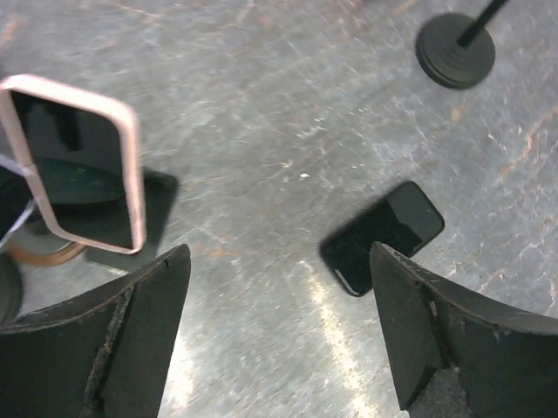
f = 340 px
Query: keeping the gripper still, which horizontal direction in the frame should the round-based stand located at (456, 67) go to line up with it?
Result: left
Query: Should the gripper move to the right or to the left in order to pull away from the phone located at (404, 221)?
Result: left
Query: In the image, does the round-based stand located at (456, 67) appear up or down from the phone?
Result: up
